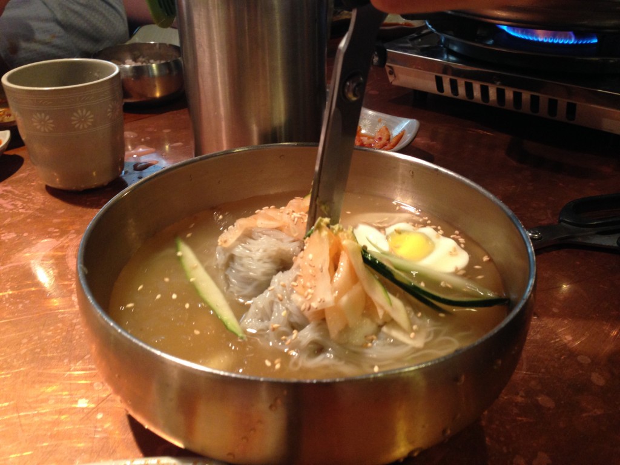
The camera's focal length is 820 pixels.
The white sliced vegetable located at [207, 288]: how wide?
9 millimeters.

I'd like to know the distance between the white sliced vegetable located at [207, 288] and the white plate located at [392, 124].
A. 352 millimeters B. 524 millimeters C. 779 millimeters D. 237 millimeters
D.

